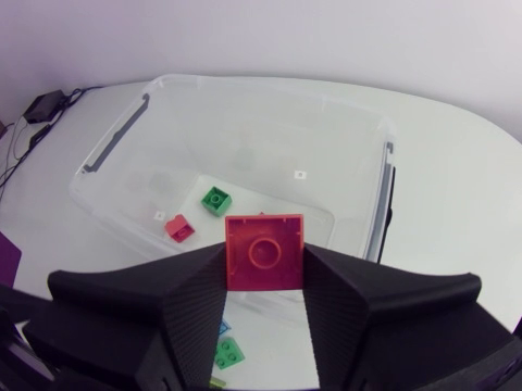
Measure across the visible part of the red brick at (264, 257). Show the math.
Real span ≈ 3.2 cm
Edges: (264, 215), (264, 290)
Span in pixels = 290 − 215 = 75 px
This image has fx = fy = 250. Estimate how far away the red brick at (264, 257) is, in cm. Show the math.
Depth = focal length × real span / span in pixels = 250 × 3.2 / 75 = 10.7 cm
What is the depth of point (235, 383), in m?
0.229
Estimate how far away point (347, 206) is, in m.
0.315
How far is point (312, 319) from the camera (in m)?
0.079
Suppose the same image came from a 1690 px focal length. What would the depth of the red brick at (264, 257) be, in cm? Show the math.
Depth = focal length × real span / span in pixels = 1690 × 3.2 / 75 = 72.1 cm
